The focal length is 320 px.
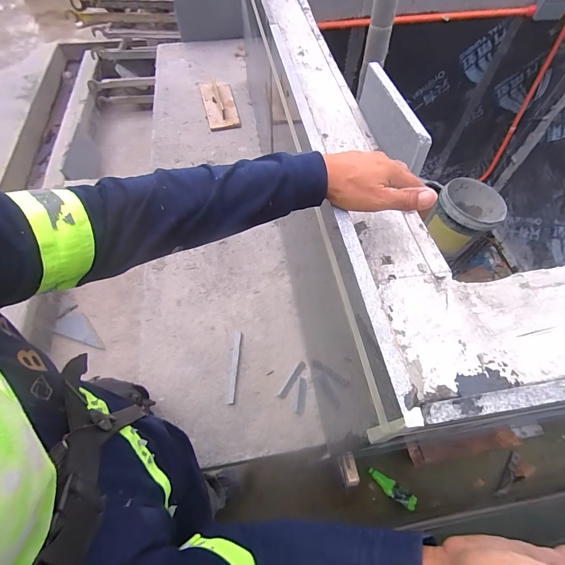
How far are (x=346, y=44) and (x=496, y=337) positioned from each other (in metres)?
1.27

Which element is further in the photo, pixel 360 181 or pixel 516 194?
pixel 516 194

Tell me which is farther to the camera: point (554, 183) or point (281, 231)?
point (554, 183)

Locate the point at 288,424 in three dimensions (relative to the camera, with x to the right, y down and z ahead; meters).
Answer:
(0.015, 0.325, 0.736)

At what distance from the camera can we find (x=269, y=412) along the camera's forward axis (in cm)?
75.2

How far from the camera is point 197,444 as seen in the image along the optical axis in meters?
0.72

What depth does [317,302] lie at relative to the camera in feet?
2.98

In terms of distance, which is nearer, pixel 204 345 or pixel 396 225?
pixel 396 225

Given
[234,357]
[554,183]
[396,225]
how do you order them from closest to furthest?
[396,225]
[234,357]
[554,183]

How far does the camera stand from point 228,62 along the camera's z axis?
1594mm

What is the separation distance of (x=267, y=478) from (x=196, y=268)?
822 millimetres

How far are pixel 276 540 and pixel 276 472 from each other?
0.94 meters

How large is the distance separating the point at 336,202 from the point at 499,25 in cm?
148.9

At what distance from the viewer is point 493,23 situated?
125.6cm

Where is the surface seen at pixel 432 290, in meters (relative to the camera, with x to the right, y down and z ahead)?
(0.218, 0.012, 0.465)

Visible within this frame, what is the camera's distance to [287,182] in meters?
0.36

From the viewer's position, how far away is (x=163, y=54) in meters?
1.61

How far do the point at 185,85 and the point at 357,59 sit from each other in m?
0.76

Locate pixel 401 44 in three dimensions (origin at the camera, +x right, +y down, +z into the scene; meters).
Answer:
(0.457, -0.913, 1.233)

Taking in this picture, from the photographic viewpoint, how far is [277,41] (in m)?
0.65

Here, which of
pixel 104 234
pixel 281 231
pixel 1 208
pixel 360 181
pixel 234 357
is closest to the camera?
pixel 1 208

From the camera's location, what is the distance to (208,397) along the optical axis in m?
0.77

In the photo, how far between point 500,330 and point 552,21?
1.58m
